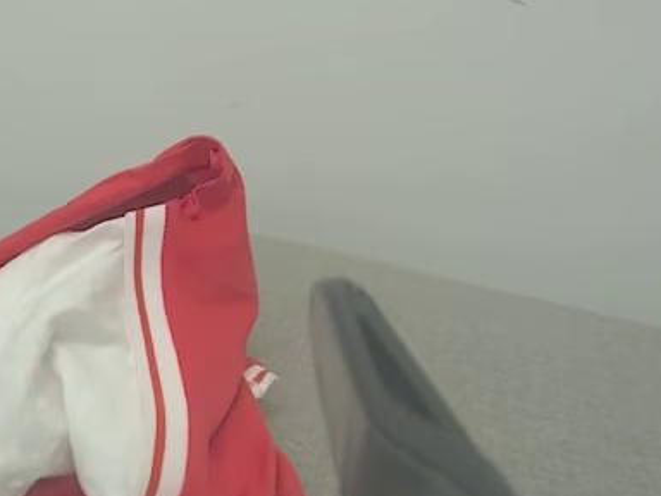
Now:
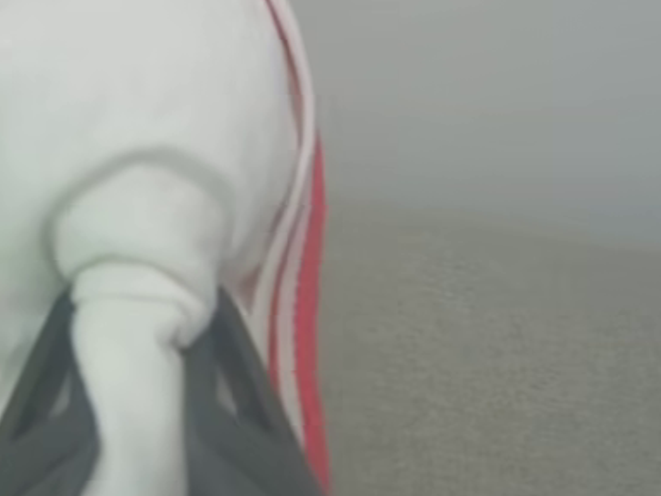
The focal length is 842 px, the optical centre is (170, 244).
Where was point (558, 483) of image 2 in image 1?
[594, 385]
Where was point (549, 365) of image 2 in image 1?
[597, 340]
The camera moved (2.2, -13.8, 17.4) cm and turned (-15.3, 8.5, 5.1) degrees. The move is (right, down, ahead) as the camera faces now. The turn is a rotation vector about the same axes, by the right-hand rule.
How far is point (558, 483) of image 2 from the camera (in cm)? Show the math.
In image 1: (594, 385)
Lens distortion: small
Without the rotation = (594, 385) rotated by (15.3, -8.5, -5.1) degrees = (446, 126)
Parallax in y = 126 - 483 = -357 px
Pixels from centre = 126 - 244 = -118 px
Depth = (focal length * move down - pixels from centre * move ahead) / parallax = (842 * (-13.8) - (-118) * 17.4) / (-357) = (-11619.6 - (-2053.2)) / (-357) = -9566.4 / (-357) = 26.8 cm
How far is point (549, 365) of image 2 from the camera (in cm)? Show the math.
In image 1: (597, 340)
Lens distortion: small
Without the rotation = (597, 340) rotated by (15.3, -8.5, -5.1) degrees = (450, 83)
Parallax in y = 83 - 365 = -282 px
Pixels from centre = 83 - 244 = -161 px
Depth = (focal length * move down - pixels from centre * move ahead) / parallax = (842 * (-13.8) - (-161) * 17.4) / (-282) = (-11619.6 - (-2801.4)) / (-282) = -8818.2 / (-282) = 31.3 cm
